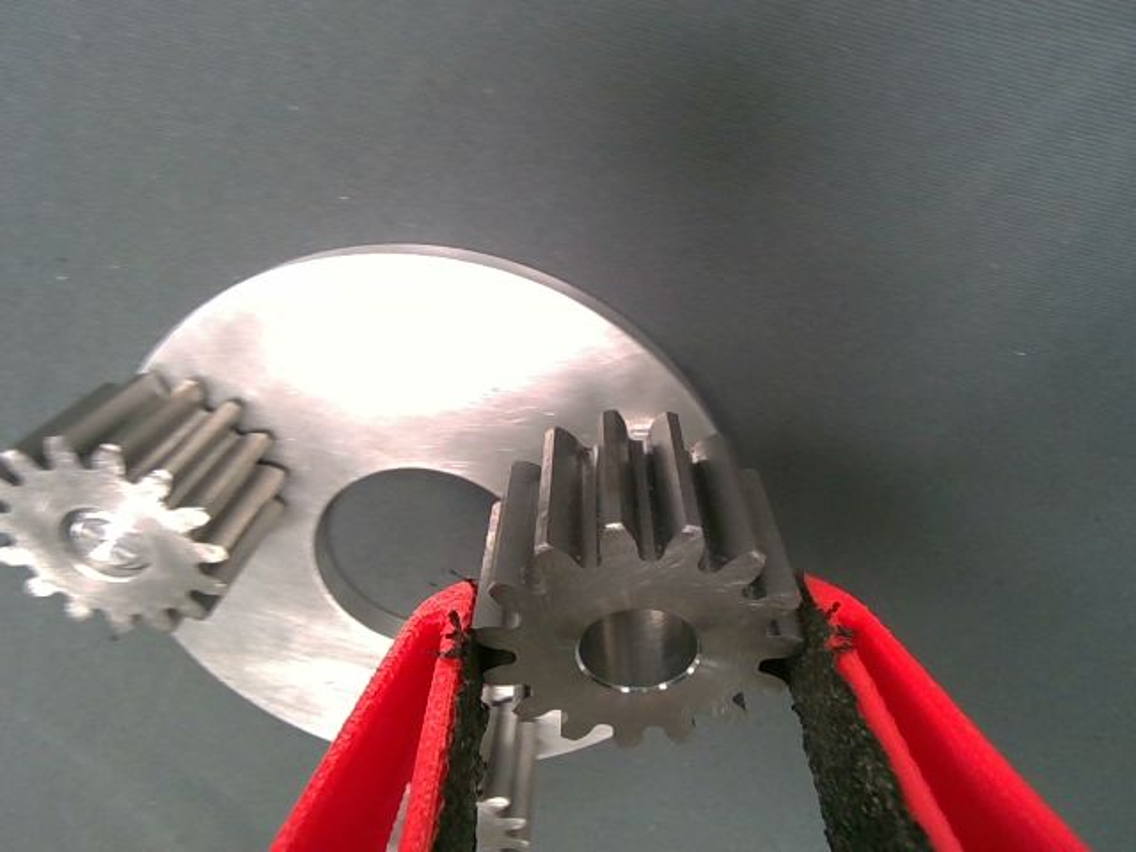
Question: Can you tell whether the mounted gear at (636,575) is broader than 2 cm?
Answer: yes

